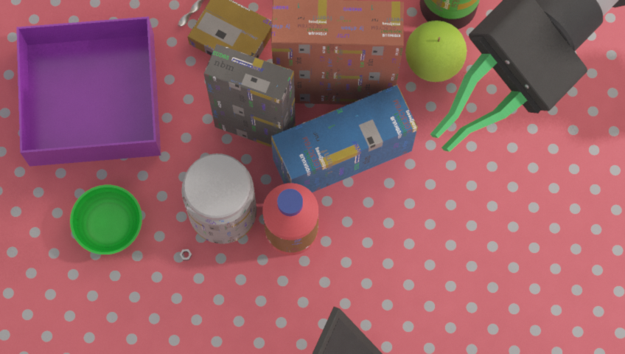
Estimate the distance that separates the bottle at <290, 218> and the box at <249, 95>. 15 cm
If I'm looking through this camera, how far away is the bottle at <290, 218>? 160 cm
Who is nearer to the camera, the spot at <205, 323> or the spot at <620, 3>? the spot at <620, 3>
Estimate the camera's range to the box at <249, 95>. 158 cm
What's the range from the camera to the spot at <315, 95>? 174 cm
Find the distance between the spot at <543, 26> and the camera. 139 cm
